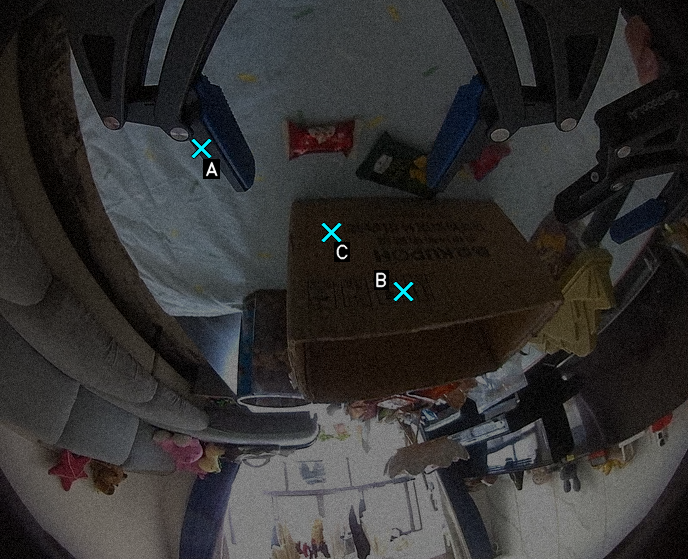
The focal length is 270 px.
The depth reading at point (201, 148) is eight centimetres.
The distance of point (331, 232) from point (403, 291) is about eight centimetres.
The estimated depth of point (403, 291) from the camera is seventeen centimetres.
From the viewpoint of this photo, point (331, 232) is twenty-one centimetres away.
